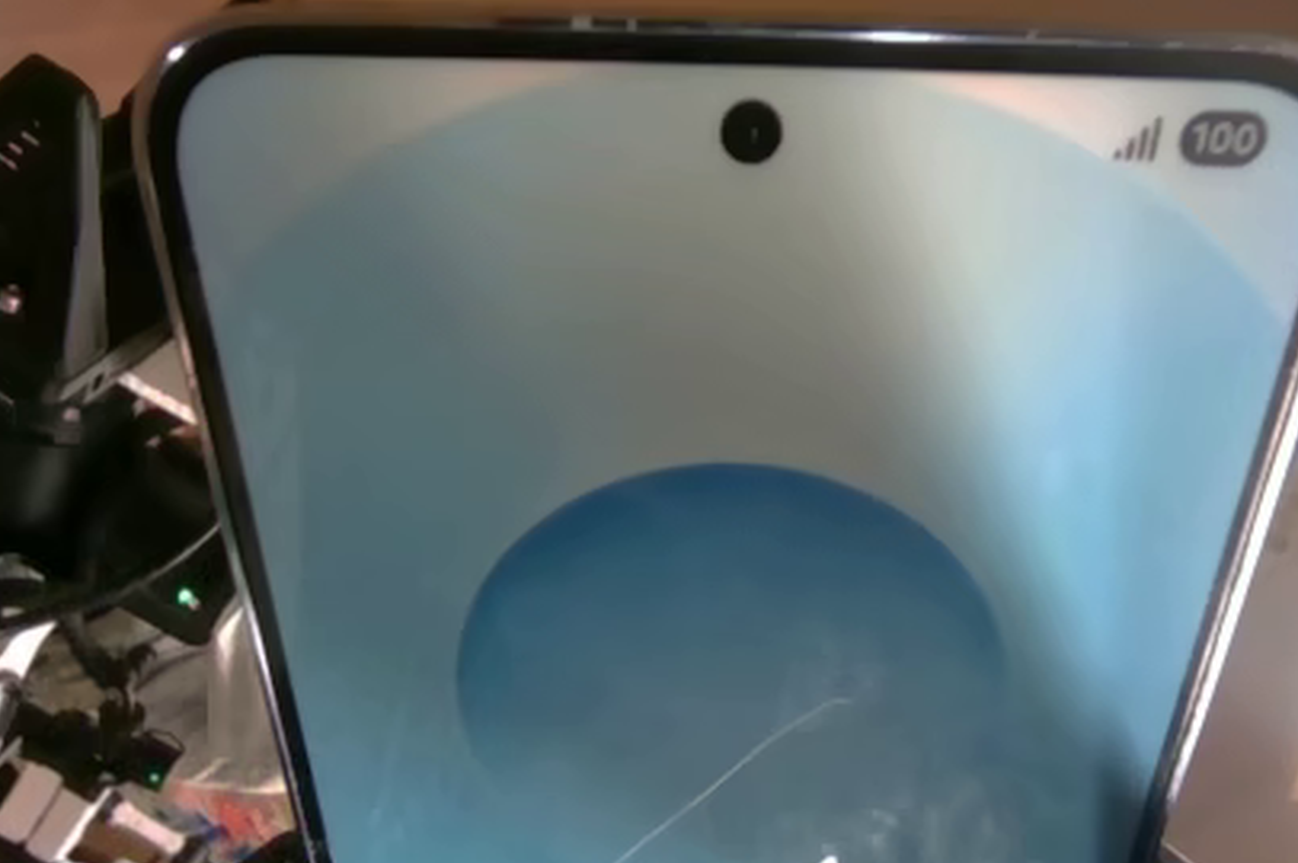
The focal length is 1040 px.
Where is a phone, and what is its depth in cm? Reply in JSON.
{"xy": [752, 349], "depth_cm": 6.5}
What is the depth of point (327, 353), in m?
0.066
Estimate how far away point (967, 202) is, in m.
0.061
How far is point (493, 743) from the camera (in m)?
0.080
